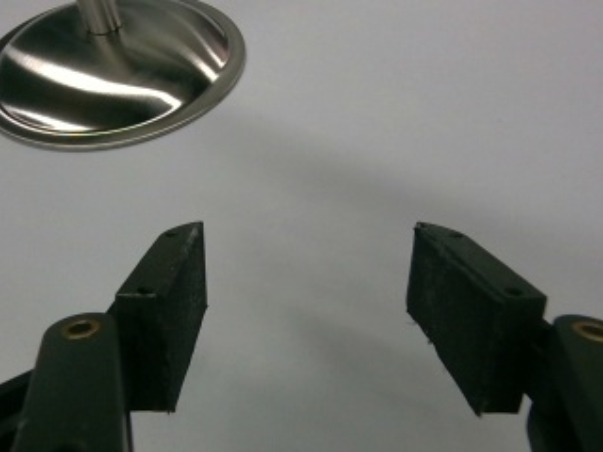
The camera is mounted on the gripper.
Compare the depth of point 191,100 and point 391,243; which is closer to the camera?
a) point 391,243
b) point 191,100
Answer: a
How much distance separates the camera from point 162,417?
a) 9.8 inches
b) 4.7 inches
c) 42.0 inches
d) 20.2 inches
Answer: b
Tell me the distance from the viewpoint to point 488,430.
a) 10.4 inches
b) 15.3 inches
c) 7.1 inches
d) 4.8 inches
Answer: d
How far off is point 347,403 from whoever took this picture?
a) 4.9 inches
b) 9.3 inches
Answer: a
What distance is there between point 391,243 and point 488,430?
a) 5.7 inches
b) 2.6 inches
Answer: b
